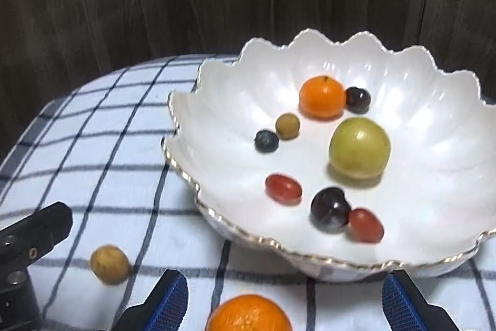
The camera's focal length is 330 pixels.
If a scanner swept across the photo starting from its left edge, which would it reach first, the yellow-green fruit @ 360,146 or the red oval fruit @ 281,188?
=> The red oval fruit.
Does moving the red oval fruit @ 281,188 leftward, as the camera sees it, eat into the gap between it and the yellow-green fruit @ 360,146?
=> No.
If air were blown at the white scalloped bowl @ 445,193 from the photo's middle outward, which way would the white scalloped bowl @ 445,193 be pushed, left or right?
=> Right.
